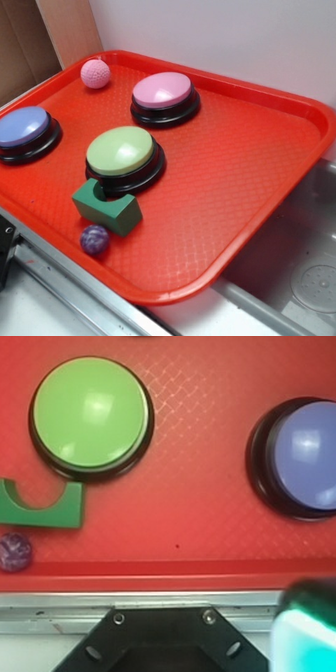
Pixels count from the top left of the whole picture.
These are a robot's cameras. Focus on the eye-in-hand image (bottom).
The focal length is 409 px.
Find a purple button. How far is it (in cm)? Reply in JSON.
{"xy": [323, 456], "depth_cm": 26.1}
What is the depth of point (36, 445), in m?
0.280
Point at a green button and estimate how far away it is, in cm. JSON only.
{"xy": [89, 415], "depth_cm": 26.4}
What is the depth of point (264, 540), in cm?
29.4
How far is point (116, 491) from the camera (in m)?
0.296
